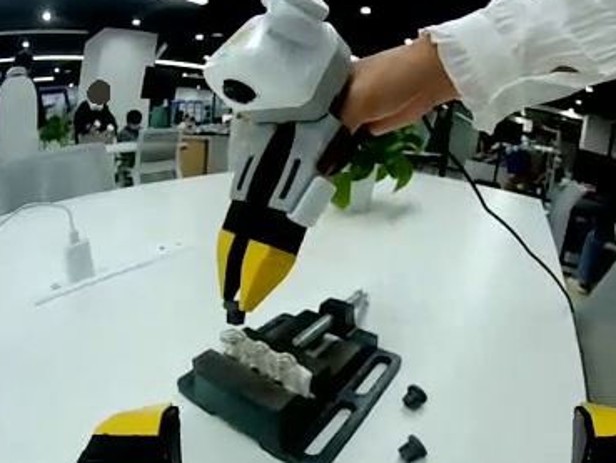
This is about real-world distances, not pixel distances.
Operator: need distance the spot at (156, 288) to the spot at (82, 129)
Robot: Approximately 176.2 in
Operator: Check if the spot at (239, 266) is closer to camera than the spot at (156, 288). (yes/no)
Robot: Yes
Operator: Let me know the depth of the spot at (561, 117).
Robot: Approximately 187.8 in
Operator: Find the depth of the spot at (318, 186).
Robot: Approximately 8.2 in
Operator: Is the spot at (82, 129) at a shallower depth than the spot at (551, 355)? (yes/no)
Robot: No
